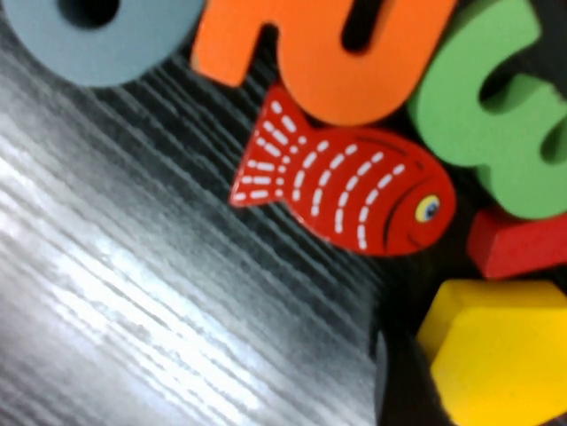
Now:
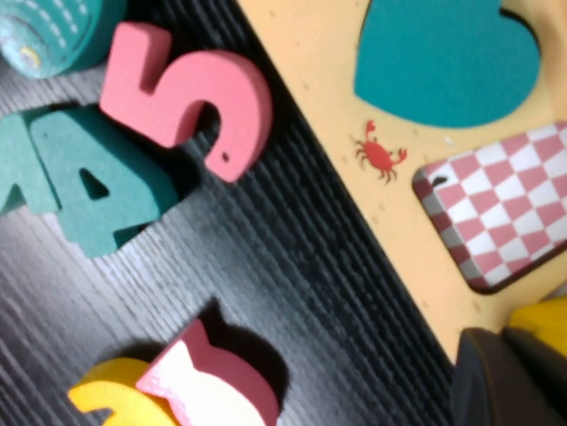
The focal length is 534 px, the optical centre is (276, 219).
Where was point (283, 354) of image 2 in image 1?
out of view
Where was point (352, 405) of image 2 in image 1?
out of view
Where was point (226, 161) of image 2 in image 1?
out of view
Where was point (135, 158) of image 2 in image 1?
out of view
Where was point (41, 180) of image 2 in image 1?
out of view
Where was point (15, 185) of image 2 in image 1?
out of view
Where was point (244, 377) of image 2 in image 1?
out of view
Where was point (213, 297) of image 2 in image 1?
out of view
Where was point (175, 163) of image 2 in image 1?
out of view
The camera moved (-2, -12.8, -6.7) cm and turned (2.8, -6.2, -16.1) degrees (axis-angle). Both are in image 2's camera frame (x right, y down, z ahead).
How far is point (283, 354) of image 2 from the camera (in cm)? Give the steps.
Match in image 1: out of view, so can't triangulate
Depth: about 14.8 cm
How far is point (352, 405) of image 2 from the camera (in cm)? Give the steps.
Match in image 1: out of view, so can't triangulate
Depth: about 14.9 cm
